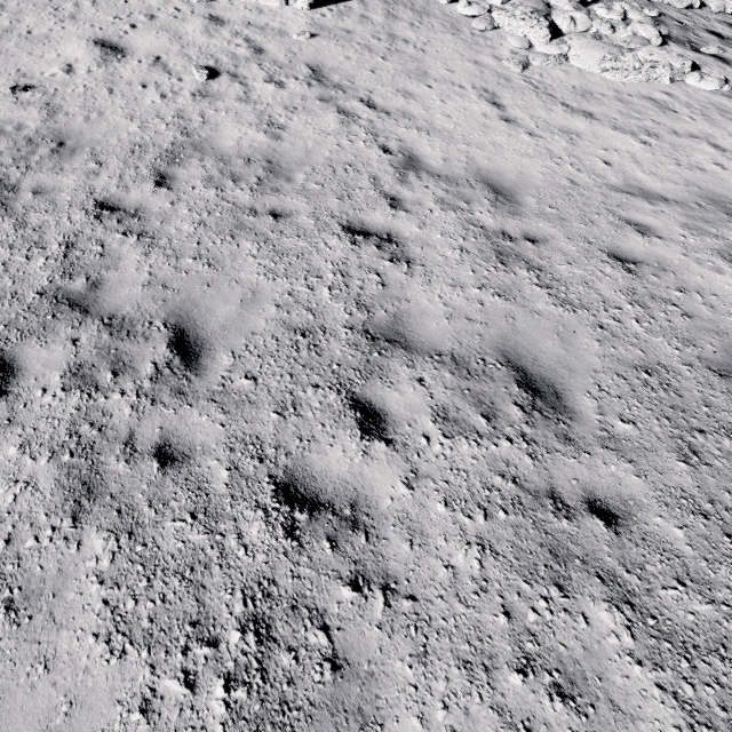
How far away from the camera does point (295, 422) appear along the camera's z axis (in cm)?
381

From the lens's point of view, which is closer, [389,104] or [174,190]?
[174,190]

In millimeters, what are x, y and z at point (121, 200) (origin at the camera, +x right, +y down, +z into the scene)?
(-4081, -2762, 6117)

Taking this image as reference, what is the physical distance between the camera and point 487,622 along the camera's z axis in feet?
9.21

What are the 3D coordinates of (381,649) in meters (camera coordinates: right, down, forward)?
(0.11, 2.10, 2.71)

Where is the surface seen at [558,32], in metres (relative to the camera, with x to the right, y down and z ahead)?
(5.67, -9.81, 10.77)

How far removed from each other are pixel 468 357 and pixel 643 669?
299cm

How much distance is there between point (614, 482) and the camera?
3496mm

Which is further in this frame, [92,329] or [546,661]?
[92,329]

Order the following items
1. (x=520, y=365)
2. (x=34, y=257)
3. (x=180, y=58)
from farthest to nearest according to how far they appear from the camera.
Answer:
1. (x=180, y=58)
2. (x=34, y=257)
3. (x=520, y=365)

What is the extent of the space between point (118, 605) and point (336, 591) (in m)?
1.68

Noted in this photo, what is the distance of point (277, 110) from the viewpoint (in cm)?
798

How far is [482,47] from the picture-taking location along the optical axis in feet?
33.8

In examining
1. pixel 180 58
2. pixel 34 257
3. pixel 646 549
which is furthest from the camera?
pixel 180 58

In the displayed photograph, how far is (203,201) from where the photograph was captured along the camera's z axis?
6.15 metres

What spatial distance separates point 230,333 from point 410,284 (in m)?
2.49

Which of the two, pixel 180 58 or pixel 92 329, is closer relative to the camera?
pixel 92 329

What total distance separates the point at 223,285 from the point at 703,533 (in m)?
5.87

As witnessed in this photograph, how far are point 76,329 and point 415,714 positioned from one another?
205 inches

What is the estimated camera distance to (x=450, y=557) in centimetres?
308

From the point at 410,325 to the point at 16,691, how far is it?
15.1ft

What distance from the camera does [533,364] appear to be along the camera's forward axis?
14.3 feet

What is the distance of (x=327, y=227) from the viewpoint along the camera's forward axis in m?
5.85
